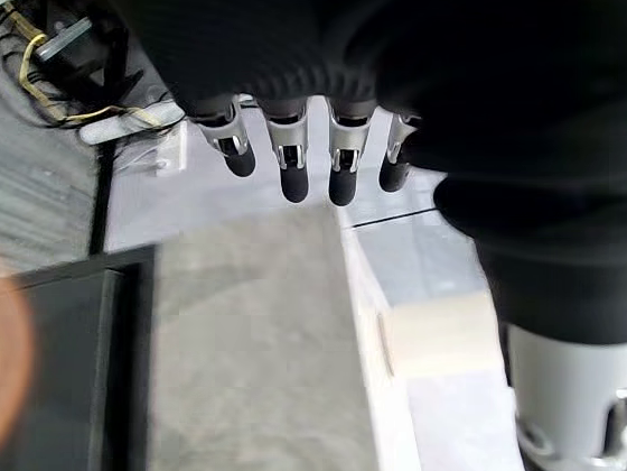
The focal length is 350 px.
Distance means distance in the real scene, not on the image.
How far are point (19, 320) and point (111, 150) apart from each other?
0.767 meters

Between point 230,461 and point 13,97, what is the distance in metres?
1.002

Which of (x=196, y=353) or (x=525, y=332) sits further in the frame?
(x=196, y=353)

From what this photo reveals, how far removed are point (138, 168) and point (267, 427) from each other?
2.845 ft

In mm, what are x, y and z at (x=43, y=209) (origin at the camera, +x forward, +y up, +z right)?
(876, 62, -648)

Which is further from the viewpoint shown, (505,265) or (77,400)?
(77,400)

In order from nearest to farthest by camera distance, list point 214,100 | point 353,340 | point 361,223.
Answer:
1. point 214,100
2. point 353,340
3. point 361,223

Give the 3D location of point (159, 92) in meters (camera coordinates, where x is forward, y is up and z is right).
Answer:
(0.925, 0.362, -0.390)

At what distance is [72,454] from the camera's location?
271 mm

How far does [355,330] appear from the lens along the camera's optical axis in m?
0.257

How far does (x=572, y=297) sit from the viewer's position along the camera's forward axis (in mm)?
72

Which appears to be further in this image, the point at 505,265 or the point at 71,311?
the point at 71,311

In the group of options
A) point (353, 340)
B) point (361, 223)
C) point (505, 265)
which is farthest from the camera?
point (361, 223)

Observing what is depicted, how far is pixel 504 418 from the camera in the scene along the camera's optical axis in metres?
0.593

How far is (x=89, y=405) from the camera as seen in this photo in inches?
11.11

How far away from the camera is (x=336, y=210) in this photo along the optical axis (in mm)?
295

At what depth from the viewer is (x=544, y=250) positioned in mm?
66

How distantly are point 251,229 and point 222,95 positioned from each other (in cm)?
21.4

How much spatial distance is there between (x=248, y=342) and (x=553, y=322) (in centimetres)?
23.0

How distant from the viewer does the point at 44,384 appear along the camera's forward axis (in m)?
0.297

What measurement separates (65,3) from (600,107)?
1.266 m

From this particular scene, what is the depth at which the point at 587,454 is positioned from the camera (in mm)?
93

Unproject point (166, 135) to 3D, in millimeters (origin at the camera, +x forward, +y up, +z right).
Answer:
(948, 261, -384)
